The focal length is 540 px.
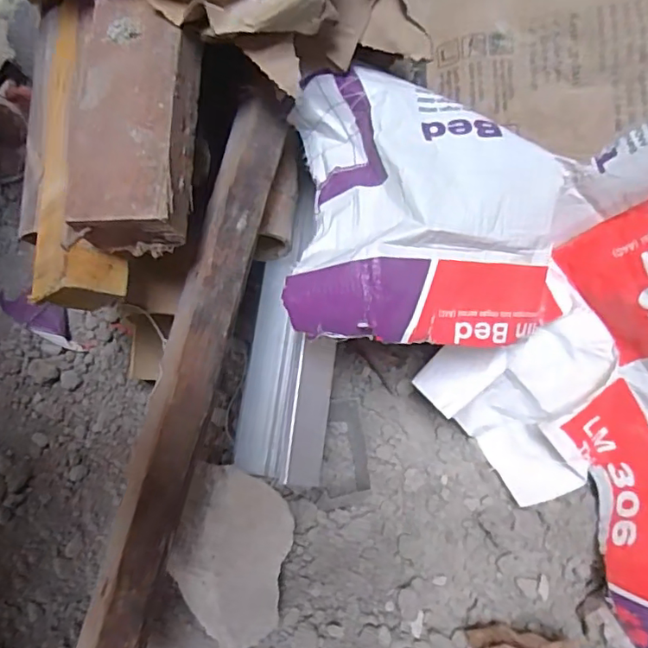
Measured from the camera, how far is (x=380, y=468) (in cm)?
47.2

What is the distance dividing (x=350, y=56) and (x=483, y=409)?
289 millimetres

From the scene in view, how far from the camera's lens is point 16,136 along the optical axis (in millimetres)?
564

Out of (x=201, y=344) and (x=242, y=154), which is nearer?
(x=201, y=344)

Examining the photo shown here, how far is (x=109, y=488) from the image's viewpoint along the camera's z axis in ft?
1.412

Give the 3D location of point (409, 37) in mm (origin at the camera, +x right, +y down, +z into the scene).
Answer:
(53, -178, 346)

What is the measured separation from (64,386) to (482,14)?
0.457 m

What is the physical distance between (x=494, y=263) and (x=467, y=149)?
0.245 feet

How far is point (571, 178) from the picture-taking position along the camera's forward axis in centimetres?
36.6

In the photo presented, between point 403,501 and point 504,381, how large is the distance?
13.4 centimetres

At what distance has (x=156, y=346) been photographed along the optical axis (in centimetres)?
44.3

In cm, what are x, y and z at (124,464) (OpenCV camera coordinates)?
(-16.5, 11.6, 44.0)

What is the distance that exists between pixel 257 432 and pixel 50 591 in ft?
0.635

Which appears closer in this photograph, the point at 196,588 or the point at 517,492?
the point at 196,588

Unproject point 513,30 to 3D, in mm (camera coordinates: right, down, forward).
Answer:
(146, -224, 426)

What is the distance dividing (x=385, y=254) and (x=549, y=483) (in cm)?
26.4

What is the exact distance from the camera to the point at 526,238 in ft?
1.148

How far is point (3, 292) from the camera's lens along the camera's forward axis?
508 millimetres

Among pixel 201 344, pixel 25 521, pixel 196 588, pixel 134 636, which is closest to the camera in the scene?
pixel 134 636

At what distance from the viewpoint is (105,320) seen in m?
0.487

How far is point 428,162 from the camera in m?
0.340

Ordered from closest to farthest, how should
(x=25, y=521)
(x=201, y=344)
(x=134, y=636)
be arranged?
(x=134, y=636) < (x=201, y=344) < (x=25, y=521)

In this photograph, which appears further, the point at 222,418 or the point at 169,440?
the point at 222,418
